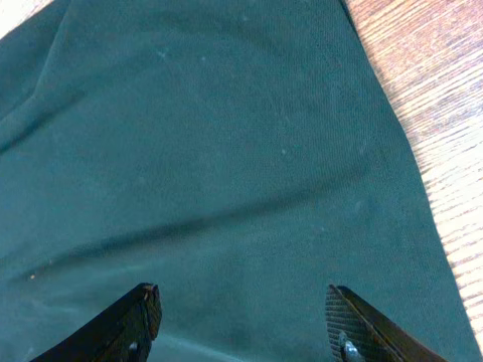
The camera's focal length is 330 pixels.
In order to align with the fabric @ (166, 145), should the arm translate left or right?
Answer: left
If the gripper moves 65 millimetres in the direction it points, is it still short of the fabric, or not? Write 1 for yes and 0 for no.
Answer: 1
